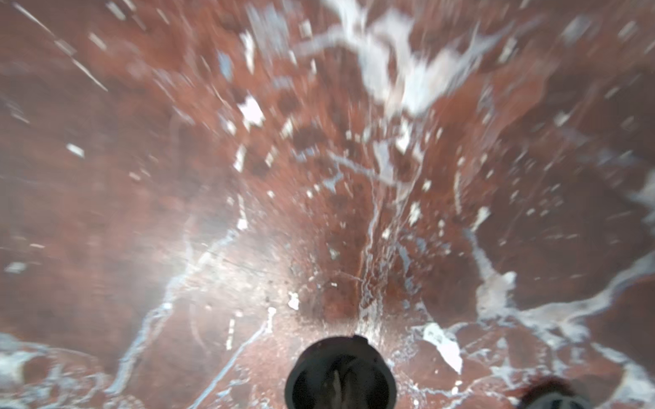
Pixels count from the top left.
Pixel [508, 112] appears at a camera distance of twelve centimetres.
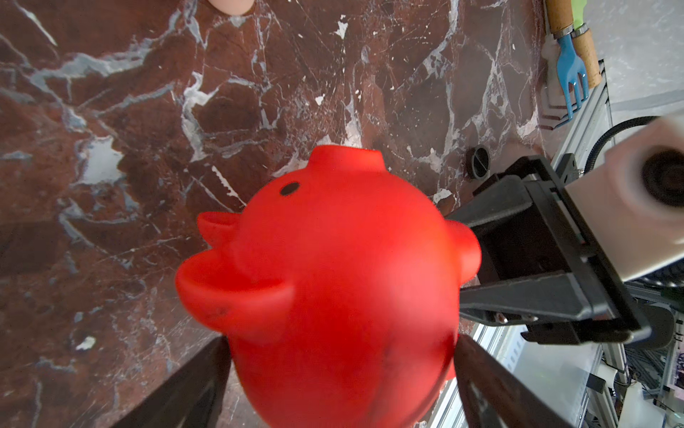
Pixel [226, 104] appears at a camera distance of thirteen centimetres.
